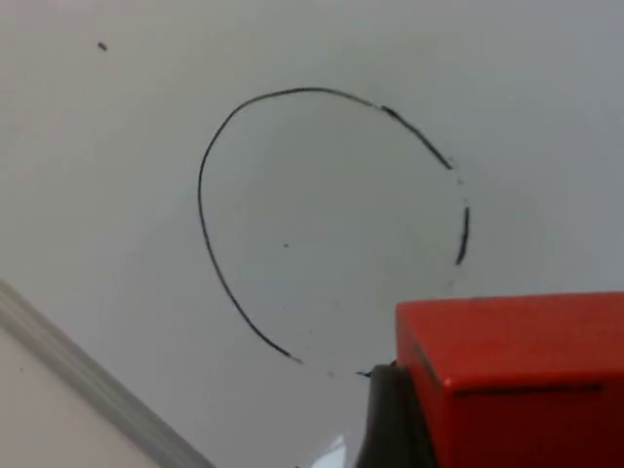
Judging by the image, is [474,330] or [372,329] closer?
[474,330]

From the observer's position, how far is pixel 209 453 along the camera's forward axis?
289mm

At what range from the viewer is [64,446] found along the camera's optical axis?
0.295 m

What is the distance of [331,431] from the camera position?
11.33 inches

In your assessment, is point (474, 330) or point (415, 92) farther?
point (415, 92)

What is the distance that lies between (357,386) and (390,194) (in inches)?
3.75

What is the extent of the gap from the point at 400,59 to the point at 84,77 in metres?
0.159

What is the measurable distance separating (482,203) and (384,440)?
8.85 inches

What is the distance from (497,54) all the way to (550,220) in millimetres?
88

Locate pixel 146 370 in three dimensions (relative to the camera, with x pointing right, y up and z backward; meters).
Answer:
(-0.080, -0.058, -0.291)

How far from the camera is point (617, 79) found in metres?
0.302

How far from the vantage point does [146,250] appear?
294 mm

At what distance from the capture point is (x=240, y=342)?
0.954 feet

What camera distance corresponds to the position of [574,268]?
29.2 centimetres

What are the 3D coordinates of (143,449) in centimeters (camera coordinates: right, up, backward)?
(-8.2, -9.8, -29.3)

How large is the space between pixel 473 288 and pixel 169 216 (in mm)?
153

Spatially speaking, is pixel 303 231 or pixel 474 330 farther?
pixel 303 231

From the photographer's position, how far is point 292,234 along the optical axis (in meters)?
0.292

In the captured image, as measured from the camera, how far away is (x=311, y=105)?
0.976ft

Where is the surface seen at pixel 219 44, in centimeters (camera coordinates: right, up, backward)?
(-4.6, 10.4, -30.1)

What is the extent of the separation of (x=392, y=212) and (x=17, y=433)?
0.215 metres
